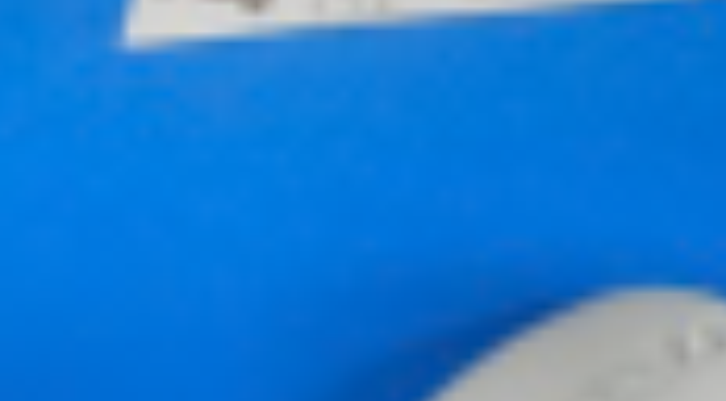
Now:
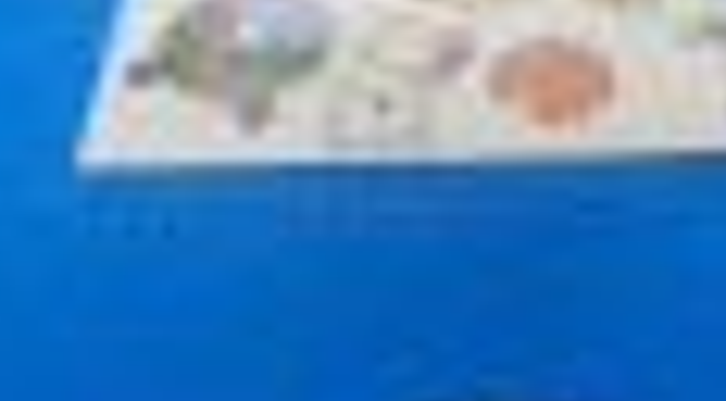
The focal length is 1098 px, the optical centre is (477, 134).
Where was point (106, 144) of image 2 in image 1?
[144, 28]
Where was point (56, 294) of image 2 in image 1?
[112, 128]
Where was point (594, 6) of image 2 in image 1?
out of view
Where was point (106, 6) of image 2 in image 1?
out of view
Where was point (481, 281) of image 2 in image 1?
[433, 93]
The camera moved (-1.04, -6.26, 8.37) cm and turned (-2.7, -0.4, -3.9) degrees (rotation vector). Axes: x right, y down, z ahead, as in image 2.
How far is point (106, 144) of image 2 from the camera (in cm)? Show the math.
In image 1: (144, 28)
Lens distortion: too large to triangulate
Depth by eye: about 27.7 cm
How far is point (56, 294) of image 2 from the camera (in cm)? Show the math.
In image 1: (112, 128)
Lens distortion: too large to triangulate
Depth by eye: about 24.4 cm
